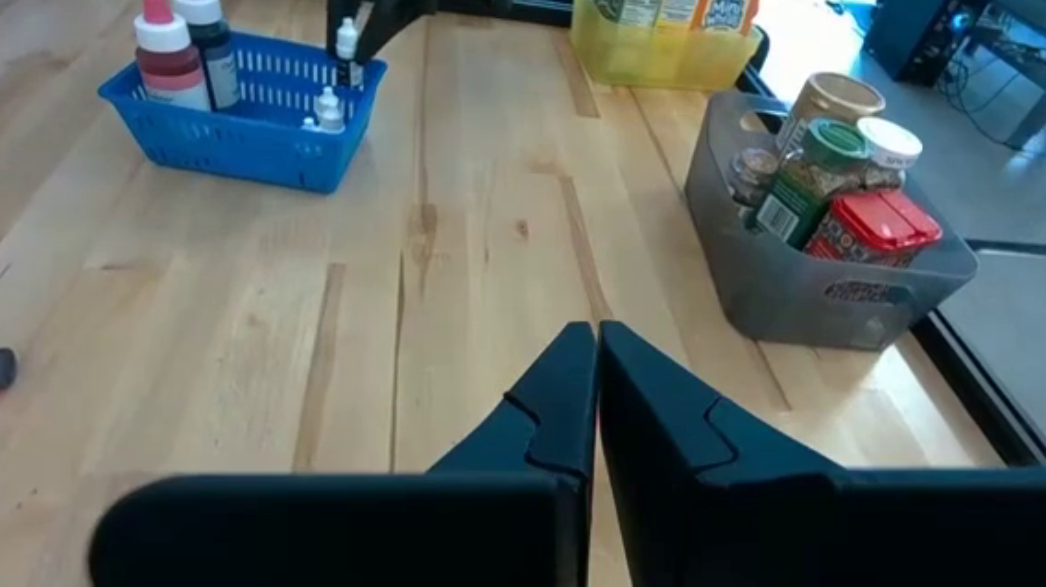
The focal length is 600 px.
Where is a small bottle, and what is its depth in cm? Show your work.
Position in the image: (166, 54)
Edge pixels: (134, 53), (188, 40)
Apparent size = √((188 − 134)² + (53 − 40)²) = 56 px
True size ≈ 3.2 cm
Depth = focal length × true size ÷ apparent size = 600 × 3.2 ÷ 56 = 34.3 cm
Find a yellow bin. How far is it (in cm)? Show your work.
Position in the image: (633, 54)
Edge pixels: (572, 23), (738, 73)
Apparent size = √((738 − 572)² + (73 − 23)²) = 173 px
True size ≈ 18.8 cm
Depth = focal length × true size ÷ apparent size = 600 × 18.8 ÷ 173 = 65.2 cm
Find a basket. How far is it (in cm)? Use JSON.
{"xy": [244, 143], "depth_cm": 38.5}
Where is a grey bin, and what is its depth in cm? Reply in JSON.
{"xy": [772, 281], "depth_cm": 36.3}
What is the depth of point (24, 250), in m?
0.337
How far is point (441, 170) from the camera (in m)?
0.466
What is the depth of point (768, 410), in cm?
35.5
